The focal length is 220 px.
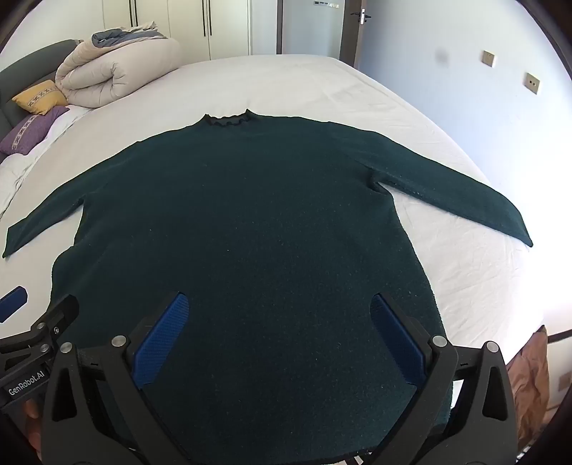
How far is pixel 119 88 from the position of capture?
700 mm

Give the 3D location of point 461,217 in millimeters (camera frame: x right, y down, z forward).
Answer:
(241, -24, 221)

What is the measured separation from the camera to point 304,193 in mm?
238

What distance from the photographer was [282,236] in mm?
204

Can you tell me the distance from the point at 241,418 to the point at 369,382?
3.73 inches

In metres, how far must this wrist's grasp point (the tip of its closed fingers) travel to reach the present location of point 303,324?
0.04

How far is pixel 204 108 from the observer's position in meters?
0.44

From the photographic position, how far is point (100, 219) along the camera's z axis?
0.727 feet

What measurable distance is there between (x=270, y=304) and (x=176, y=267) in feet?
0.30

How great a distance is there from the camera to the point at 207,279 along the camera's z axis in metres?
0.18

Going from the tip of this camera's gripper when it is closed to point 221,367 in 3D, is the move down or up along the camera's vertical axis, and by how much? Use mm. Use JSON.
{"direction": "down", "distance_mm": 58}

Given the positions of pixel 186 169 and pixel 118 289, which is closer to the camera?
pixel 118 289

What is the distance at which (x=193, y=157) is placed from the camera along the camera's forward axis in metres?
0.29

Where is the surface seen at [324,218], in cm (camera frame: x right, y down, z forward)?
(4.3, -1.8, 21.7)

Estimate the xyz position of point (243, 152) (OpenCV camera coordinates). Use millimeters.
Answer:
(-52, -117, 292)

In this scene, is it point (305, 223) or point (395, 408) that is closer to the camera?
point (395, 408)

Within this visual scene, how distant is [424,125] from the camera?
1.299 ft

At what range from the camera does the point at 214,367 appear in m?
0.14

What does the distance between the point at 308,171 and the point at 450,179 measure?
22.8cm

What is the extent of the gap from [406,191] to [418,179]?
0.04 metres

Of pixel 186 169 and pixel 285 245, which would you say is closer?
pixel 285 245

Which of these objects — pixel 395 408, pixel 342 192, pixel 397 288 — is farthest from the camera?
pixel 342 192

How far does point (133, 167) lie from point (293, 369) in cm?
35.4

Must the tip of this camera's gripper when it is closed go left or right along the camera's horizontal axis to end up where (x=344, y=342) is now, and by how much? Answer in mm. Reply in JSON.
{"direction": "right", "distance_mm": 46}

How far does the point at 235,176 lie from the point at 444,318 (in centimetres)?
27.3

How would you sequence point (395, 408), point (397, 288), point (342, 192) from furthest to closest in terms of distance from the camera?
point (342, 192), point (397, 288), point (395, 408)

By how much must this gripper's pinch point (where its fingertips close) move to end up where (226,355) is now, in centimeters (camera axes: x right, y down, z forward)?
(-4.0, 5.0, 1.2)
